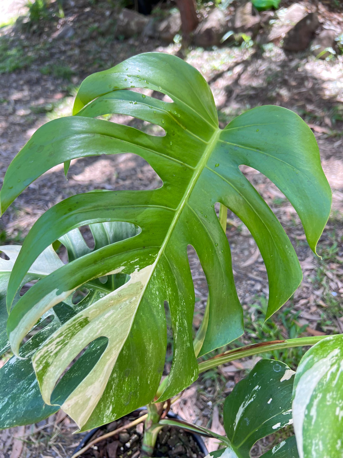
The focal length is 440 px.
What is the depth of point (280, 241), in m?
0.507
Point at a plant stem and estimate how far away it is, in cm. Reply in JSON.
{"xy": [256, 350], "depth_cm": 55.0}
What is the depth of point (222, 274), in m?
0.517
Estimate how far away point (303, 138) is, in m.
0.493
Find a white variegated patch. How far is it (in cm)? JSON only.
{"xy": [87, 331], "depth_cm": 44.0}
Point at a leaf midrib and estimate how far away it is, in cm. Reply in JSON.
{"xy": [185, 200], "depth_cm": 52.8}
